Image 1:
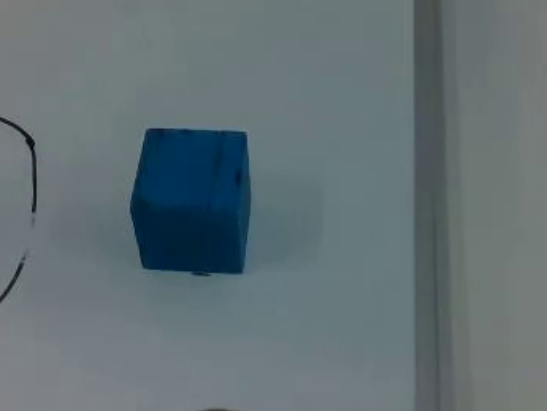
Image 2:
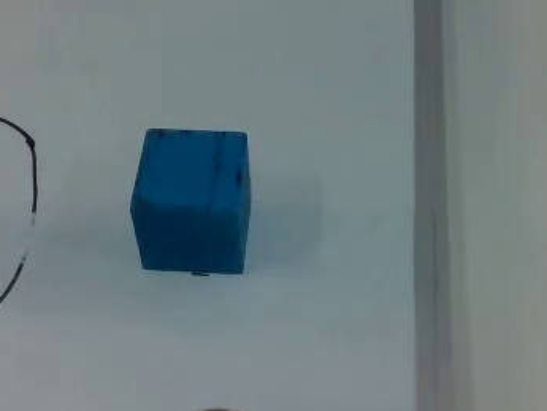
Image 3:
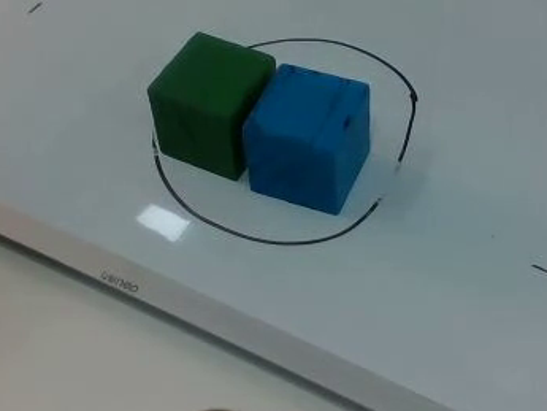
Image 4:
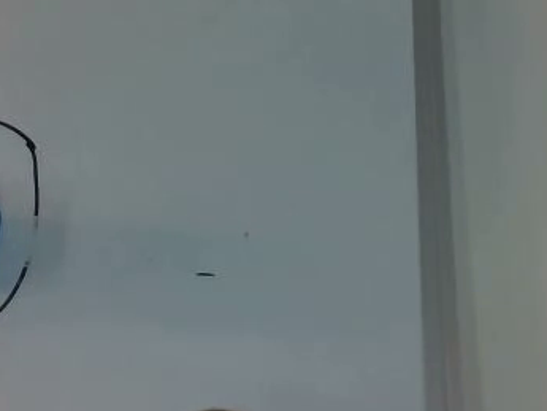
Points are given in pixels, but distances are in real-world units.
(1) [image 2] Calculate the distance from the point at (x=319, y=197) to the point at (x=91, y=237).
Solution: 120 mm.
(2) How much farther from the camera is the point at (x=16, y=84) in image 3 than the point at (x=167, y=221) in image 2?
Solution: 139 mm.
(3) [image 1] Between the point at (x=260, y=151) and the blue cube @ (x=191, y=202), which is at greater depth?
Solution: The point at (x=260, y=151).
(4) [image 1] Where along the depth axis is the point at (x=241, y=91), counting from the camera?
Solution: 560 mm.
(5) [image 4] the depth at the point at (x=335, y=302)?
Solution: 461 mm.
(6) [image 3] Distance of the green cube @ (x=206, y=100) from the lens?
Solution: 491 mm.
